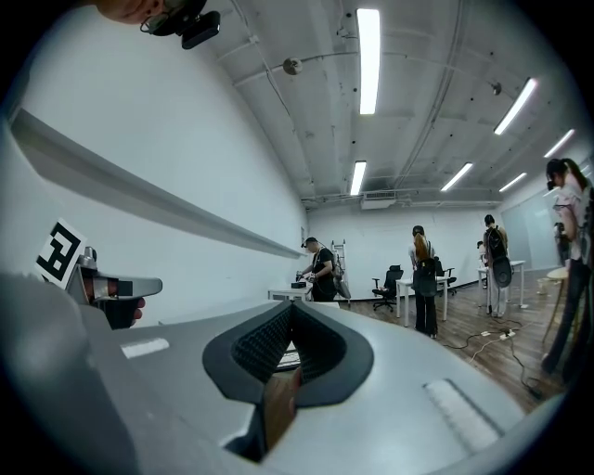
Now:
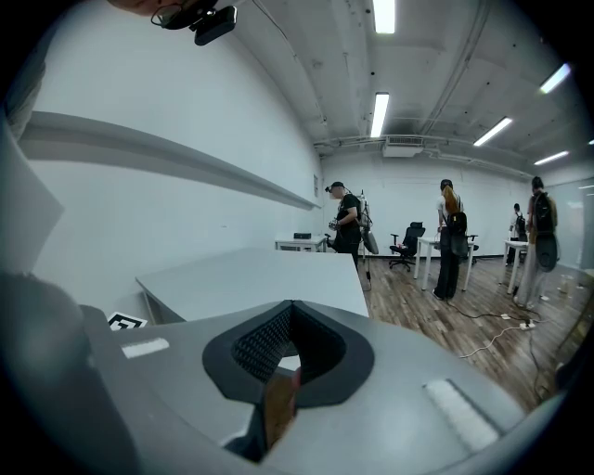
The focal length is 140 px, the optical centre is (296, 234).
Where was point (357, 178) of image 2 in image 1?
[339, 228]
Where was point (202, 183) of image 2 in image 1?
[214, 240]
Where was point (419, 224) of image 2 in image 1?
[398, 266]
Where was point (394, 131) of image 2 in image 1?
[371, 187]
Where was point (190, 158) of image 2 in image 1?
[207, 218]
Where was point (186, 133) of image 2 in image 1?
[208, 199]
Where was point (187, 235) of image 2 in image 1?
[199, 285]
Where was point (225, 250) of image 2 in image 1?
[228, 298]
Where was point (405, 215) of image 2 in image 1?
[382, 260]
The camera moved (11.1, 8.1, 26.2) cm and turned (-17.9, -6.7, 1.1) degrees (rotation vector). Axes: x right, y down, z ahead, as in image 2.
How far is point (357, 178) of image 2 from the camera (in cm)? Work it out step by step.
Same point in image 1: (339, 228)
Lens distortion: too large to triangulate
Depth by eye ≈ 340.2 cm
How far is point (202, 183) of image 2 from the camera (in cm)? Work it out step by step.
Same point in image 1: (214, 240)
Lens distortion: too large to triangulate
Depth by eye ≈ 88.8 cm
